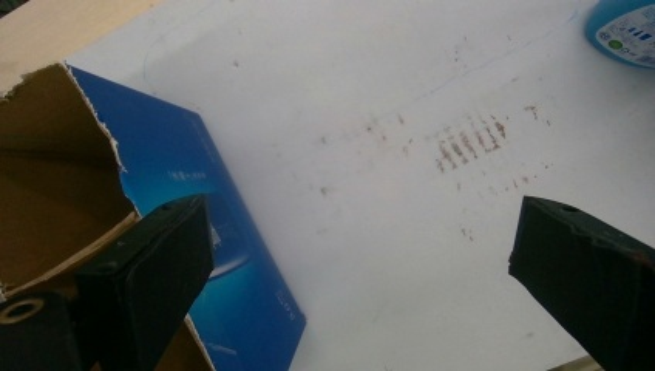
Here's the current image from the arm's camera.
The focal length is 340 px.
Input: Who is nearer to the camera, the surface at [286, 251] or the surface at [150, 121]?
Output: the surface at [150, 121]
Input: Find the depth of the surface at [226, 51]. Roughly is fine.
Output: 34 cm
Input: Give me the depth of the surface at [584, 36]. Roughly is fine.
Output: 31 cm
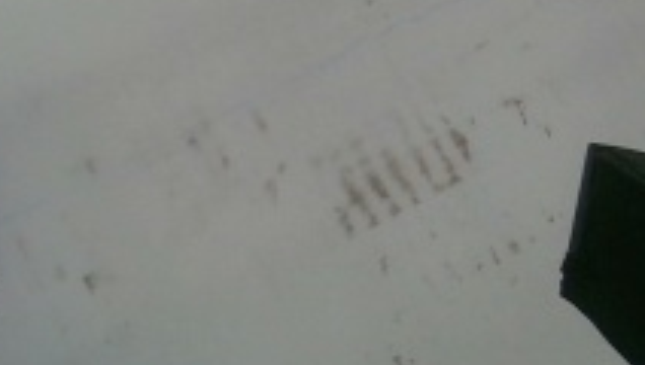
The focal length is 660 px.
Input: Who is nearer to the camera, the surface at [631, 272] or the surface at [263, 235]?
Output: the surface at [631, 272]
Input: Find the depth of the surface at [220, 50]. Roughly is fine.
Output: 30 cm
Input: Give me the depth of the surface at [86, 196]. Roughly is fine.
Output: 28 cm
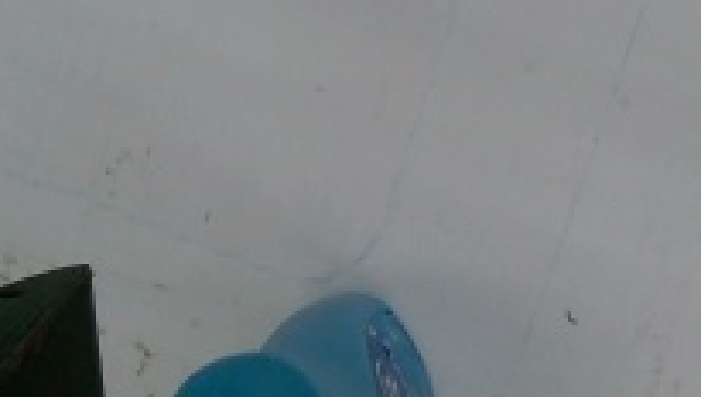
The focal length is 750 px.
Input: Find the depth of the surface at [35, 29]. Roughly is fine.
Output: 35 cm
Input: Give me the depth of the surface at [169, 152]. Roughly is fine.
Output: 34 cm
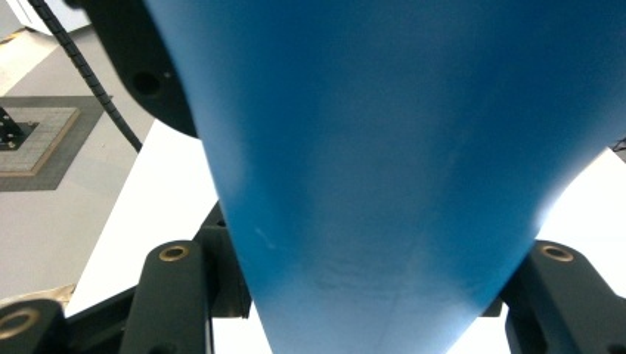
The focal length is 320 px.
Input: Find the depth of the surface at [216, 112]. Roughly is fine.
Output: 4 cm
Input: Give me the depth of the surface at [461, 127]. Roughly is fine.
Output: 4 cm
